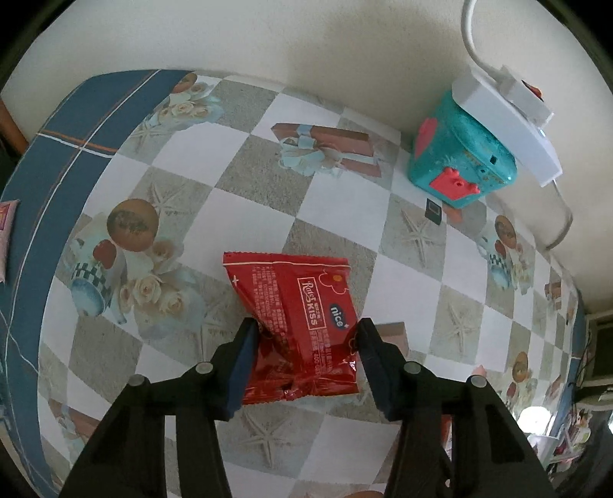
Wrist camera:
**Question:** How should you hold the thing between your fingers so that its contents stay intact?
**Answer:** Grip it gently by its sides, because squeezing hard could crush what's inside or burst the wrapper.

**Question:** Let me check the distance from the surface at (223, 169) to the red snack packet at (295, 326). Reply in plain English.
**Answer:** Best guess: 130 millimeters.

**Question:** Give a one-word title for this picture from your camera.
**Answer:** Grasping

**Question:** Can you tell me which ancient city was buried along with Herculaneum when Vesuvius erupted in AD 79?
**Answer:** Pompeii was buried along with Herculaneum in that eruption.

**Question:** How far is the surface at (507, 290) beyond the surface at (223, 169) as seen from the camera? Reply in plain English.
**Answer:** 29 millimeters.

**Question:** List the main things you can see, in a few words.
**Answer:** Red packet, black gripper fingers, checked tablecloth, turquoise container, white power strip and cable.

